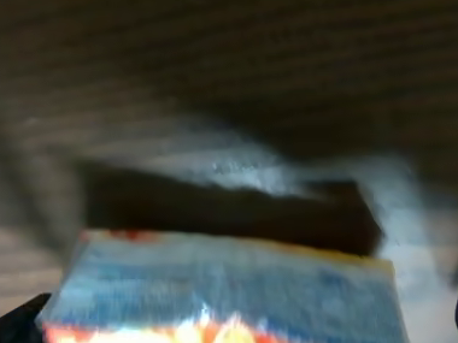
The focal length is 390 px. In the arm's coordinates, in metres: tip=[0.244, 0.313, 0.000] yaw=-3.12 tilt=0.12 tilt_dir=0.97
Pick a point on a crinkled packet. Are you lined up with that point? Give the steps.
Crinkled packet: at (186, 315)
Spot straight below the gripper: (250, 321)
Gap right in the image ≈ -0.012 m
Gap up in the image ≈ 0.016 m
Image right, in the arm's axes = (cos(yaw), sin(yaw)) = (cos(-3.12), sin(-3.12)) = (-1.000, -0.022)
Image up, in the arm's axes = (-sin(yaw), cos(yaw)) = (0.022, -1.000)
Move = gap right × image right + gap up × image up = -0.012 × (-1.000, -0.022) + 0.016 × (0.022, -1.000) = (0.012, -0.016) m
Goal = tip + move = (0.244, 0.313) + (0.012, -0.016) = (0.256, 0.297) m
Length of the move = √(0.012² + (-0.016)²) = 0.02000 m
Lined up (within 0.02 m)? 0.02000 ≥ 0.02, so no
